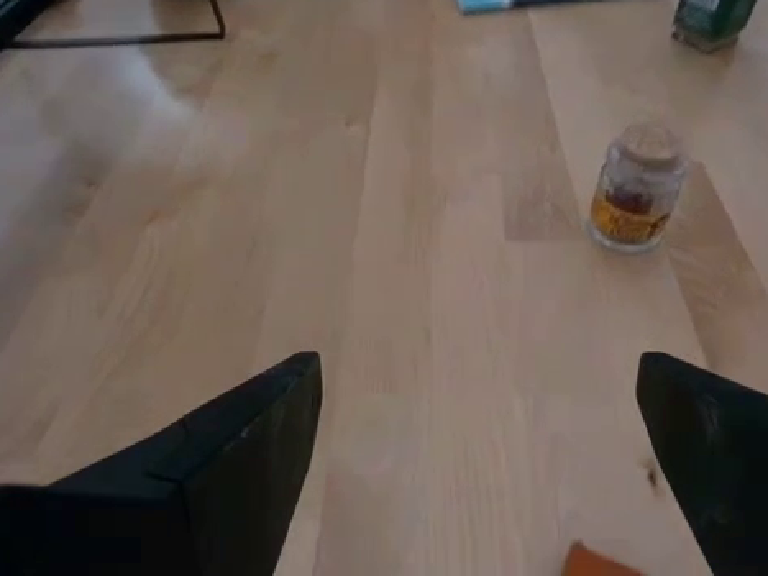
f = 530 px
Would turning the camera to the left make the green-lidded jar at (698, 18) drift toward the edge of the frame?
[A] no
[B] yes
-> B
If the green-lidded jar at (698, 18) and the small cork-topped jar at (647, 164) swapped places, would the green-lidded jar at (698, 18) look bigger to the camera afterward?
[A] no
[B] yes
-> B
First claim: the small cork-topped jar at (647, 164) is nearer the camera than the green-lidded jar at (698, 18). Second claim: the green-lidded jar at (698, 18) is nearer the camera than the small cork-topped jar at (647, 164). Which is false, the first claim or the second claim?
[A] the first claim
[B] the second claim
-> B
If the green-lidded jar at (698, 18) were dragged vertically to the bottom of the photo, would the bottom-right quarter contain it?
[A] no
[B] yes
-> B
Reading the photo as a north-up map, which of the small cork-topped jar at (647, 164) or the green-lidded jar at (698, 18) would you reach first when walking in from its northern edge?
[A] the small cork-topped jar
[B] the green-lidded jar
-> B
